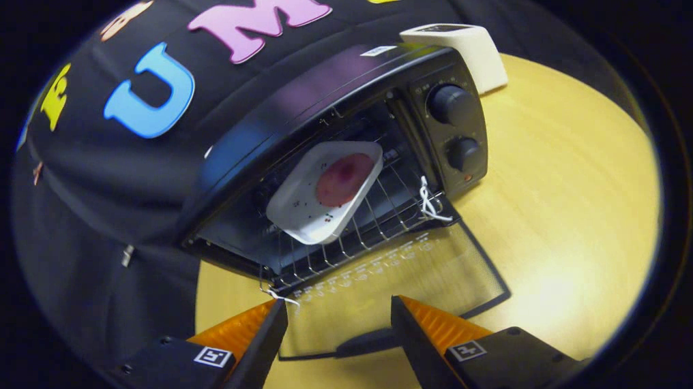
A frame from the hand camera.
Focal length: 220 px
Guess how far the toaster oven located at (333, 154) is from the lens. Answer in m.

0.298 m.

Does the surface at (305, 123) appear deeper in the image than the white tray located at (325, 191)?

No.

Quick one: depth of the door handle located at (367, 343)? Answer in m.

0.204 m.

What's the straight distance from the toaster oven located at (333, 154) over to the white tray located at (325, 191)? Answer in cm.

6.8 cm.

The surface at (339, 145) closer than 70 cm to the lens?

Yes.

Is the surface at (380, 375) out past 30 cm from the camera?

No.

